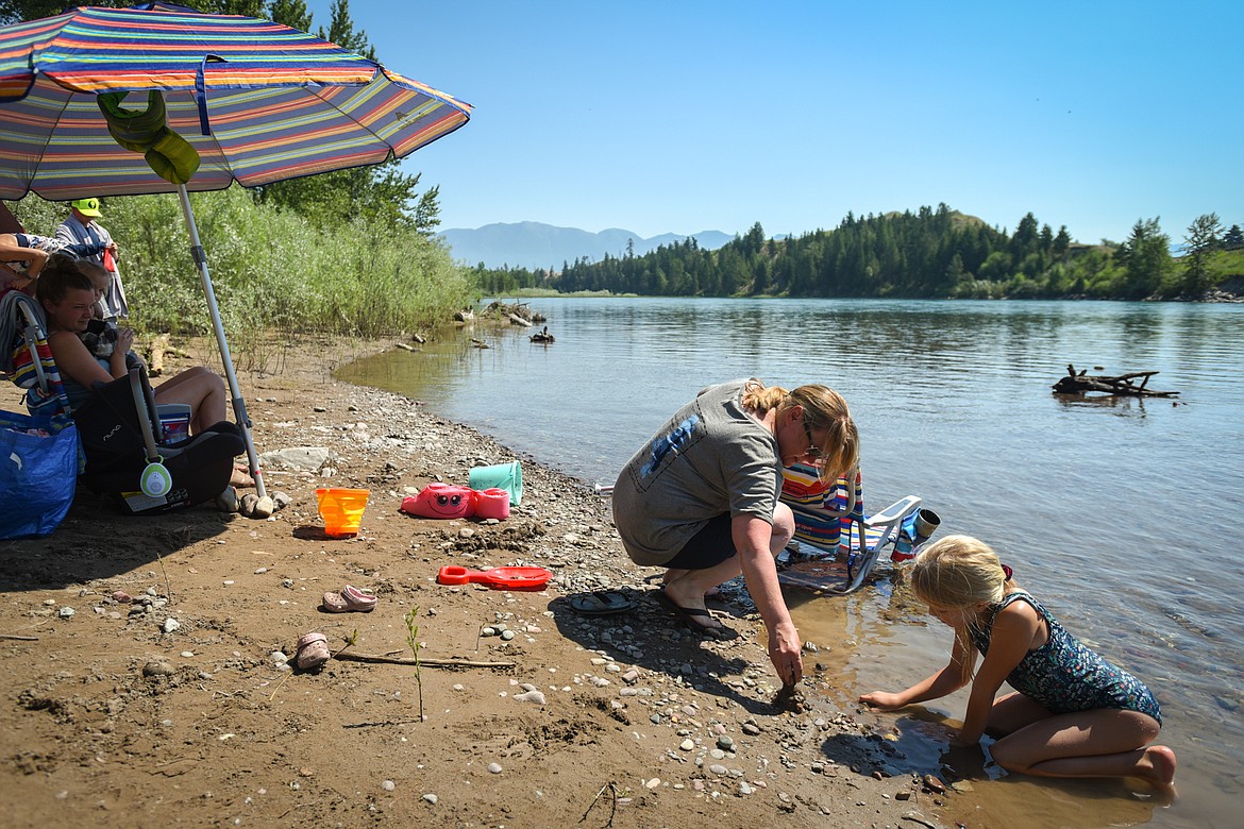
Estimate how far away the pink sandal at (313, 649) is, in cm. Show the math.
Opposite edges: (313, 632), (313, 669)
Actual size ≈ 17.5 cm
Size in the image = 669 − 632 = 37 px
Focal length ≈ 720 px
Distance = focal length × actual size ÷ size in the image = 720 × 17.5 ÷ 37 = 340.5 cm
